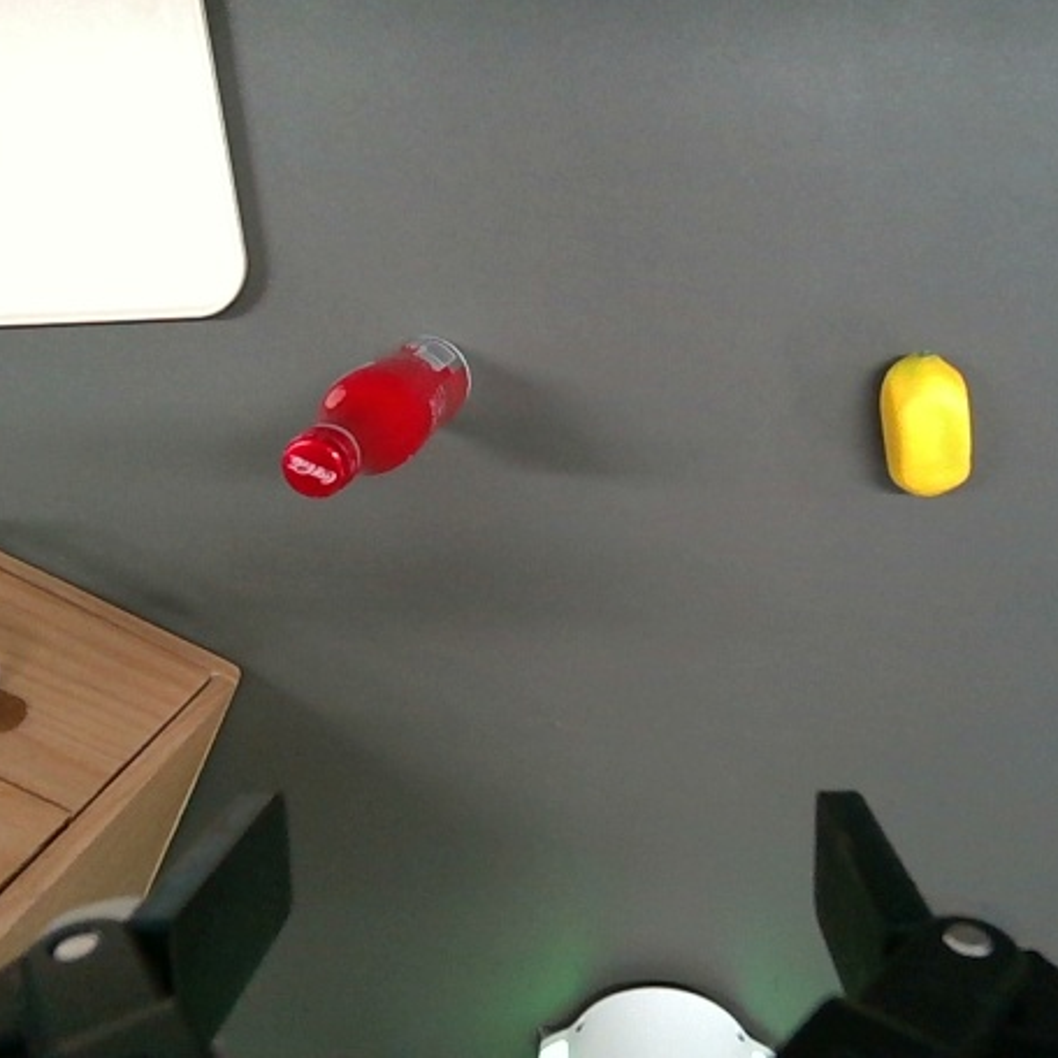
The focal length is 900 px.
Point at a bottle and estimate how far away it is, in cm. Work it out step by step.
Pixel: (383, 409)
Endpoints: (350, 372), (399, 464)
Size in pixels = √((399 − 350)² + (464 − 372)²) = 104 px
Physical size ≈ 5.1 cm
Distance = focal length × physical size / size in pixels = 900 × 5.1 / 104 = 44.1 cm
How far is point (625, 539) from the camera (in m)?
0.564
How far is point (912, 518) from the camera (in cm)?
54.8
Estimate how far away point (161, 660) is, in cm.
58.1
